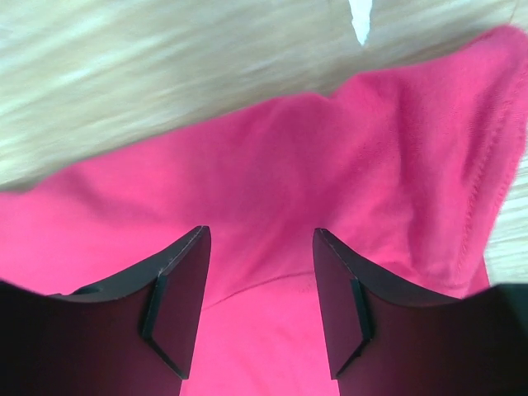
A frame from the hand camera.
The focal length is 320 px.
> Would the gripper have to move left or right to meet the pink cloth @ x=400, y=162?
Right
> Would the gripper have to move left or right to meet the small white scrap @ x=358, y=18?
Right
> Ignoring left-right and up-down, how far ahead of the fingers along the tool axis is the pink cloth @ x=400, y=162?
Roughly 1 inch
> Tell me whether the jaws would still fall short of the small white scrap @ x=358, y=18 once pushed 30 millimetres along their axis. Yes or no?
Yes
